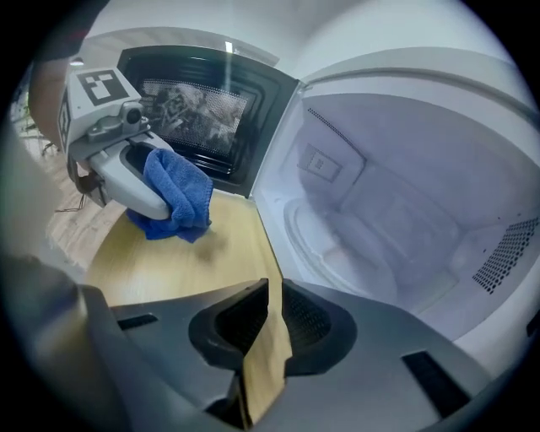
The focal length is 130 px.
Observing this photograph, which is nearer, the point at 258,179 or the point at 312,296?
the point at 312,296

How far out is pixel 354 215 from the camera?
0.339 meters

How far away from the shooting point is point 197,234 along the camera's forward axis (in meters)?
0.147

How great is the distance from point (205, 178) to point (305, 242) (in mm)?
142

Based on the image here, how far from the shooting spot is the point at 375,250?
0.789 feet

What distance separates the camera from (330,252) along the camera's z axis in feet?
0.569

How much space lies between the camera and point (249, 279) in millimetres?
147

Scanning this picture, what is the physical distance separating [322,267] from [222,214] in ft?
0.587

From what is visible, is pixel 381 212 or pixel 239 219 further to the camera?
pixel 381 212

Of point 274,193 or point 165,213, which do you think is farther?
point 274,193

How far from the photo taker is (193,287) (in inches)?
4.47

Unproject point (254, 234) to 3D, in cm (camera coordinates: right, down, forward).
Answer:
(-2.9, 3.2, 21.3)

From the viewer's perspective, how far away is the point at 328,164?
0.966ft

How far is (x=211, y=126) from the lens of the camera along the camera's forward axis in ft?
0.613

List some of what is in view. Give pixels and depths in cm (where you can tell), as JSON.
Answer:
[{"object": "cloth", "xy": [181, 195], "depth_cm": 9.9}, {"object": "glass turntable plate", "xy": [337, 245]}]

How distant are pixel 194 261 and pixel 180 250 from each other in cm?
2.4

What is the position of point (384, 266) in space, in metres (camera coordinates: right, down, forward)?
(0.233, 0.106, 0.202)

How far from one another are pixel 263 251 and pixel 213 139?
21.4 cm
